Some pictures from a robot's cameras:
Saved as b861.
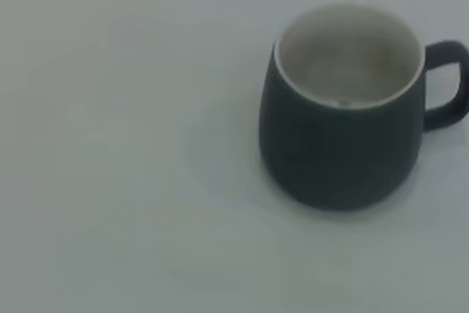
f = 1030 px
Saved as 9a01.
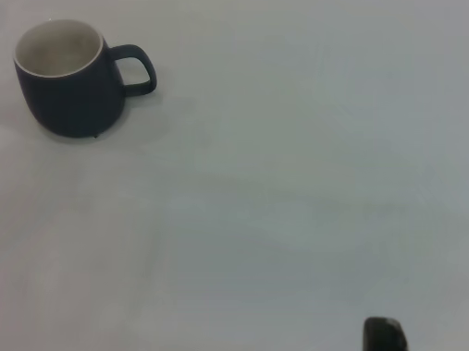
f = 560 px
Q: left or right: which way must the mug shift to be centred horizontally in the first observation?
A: left
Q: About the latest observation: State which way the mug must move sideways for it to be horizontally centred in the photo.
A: right
